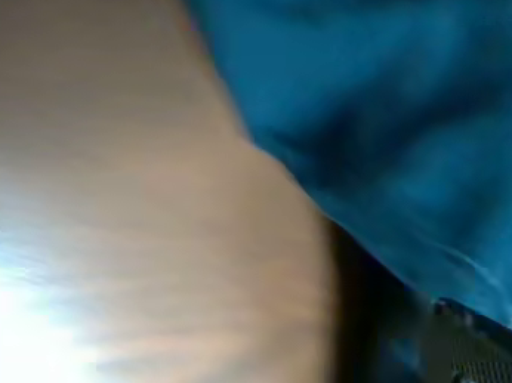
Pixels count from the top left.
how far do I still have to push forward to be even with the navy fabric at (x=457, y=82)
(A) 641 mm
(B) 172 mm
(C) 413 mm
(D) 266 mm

B

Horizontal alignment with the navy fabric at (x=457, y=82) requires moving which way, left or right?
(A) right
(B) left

A

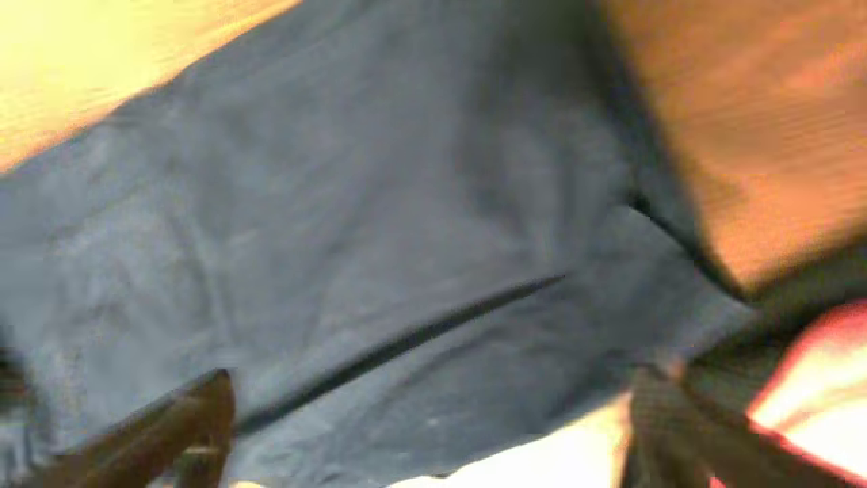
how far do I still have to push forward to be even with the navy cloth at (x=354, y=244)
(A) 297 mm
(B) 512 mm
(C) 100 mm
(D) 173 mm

D

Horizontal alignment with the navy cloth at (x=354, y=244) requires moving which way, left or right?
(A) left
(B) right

A

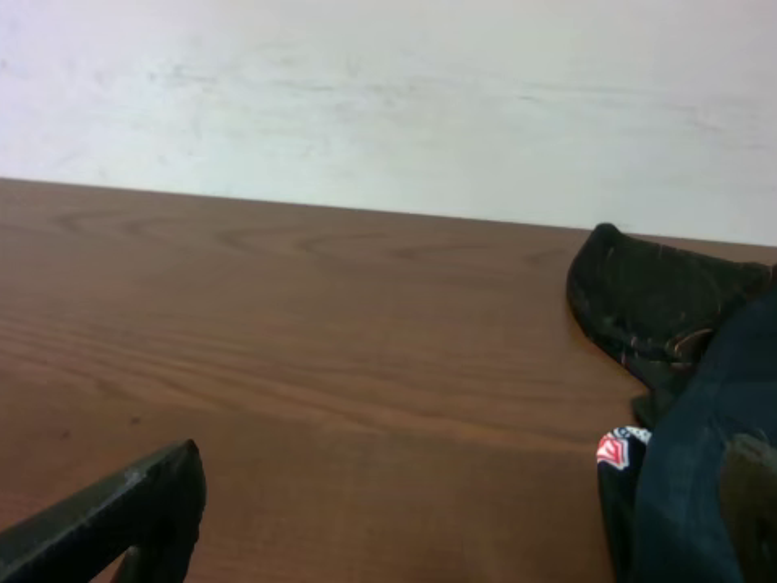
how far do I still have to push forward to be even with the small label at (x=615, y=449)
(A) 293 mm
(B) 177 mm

B

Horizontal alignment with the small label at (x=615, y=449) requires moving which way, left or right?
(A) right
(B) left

A

